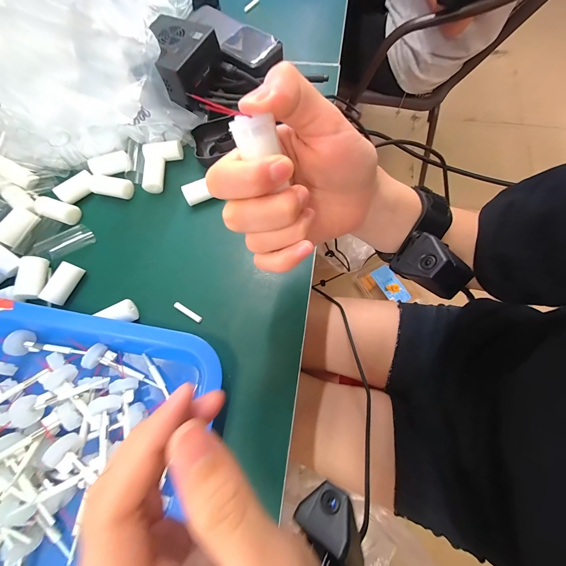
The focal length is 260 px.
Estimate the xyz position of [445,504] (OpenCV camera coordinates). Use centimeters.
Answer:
(19.2, 26.1, 30.2)

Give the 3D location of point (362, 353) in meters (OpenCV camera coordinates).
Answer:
(0.127, 0.112, 0.407)

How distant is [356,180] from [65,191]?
0.316m

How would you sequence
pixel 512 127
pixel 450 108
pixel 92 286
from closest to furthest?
pixel 92 286
pixel 512 127
pixel 450 108

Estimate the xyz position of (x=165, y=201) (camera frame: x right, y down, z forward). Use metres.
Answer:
(-0.135, -0.093, 0.293)

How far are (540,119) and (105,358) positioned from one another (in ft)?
7.044

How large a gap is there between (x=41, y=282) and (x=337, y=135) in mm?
305

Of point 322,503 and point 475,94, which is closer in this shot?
point 322,503

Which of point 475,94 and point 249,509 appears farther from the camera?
point 475,94

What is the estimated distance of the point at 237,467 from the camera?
0.088 m

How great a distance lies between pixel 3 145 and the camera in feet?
0.926

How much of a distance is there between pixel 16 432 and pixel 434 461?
0.426 meters

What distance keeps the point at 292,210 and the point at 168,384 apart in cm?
18.4

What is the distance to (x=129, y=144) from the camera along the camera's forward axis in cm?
30.2

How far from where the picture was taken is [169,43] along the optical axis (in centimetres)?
26.9

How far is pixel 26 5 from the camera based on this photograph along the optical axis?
263 mm

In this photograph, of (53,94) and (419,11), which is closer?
(53,94)

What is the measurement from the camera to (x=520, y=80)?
53.37 inches

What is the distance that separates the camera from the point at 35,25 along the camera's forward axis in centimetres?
26.7

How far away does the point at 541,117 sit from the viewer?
4.504 feet

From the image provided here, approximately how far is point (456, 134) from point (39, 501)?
5.527 feet

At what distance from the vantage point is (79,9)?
26.8 cm

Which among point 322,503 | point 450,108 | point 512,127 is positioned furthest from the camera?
point 450,108
